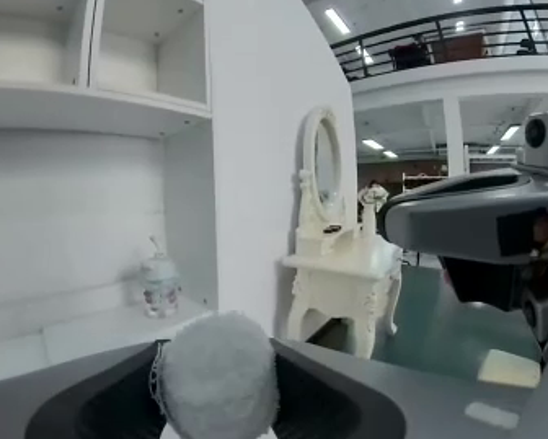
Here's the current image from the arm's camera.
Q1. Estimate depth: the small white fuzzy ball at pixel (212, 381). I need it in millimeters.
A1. Maybe 72 millimeters.

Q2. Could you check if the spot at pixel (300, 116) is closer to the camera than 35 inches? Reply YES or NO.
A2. NO

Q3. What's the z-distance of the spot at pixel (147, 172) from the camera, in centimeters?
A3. 63.3 centimeters, roughly.

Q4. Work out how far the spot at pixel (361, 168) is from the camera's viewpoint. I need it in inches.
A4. It's about 282.1 inches away.

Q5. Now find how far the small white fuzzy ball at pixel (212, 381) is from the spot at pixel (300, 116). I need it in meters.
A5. Looks like 1.408 meters.

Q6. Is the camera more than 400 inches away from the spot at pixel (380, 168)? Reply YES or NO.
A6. NO

